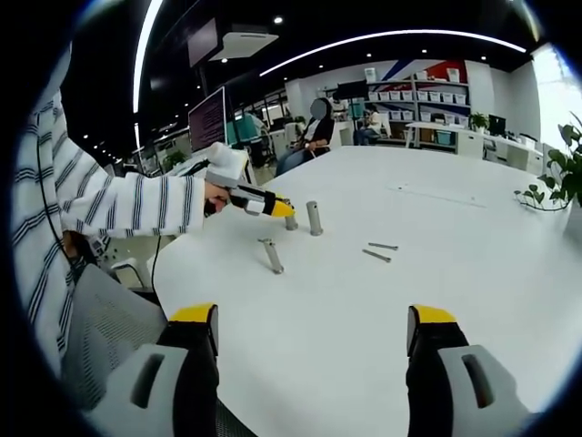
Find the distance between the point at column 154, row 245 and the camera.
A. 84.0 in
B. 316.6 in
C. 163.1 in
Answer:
A. 84.0 in
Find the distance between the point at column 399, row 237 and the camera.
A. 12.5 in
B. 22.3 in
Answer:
A. 12.5 in
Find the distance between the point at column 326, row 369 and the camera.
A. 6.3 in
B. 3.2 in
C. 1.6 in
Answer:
A. 6.3 in
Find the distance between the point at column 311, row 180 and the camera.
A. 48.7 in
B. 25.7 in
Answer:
B. 25.7 in
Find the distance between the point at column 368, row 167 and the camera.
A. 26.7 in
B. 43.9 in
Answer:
A. 26.7 in
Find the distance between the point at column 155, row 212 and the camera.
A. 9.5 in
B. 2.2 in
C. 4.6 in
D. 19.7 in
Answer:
A. 9.5 in
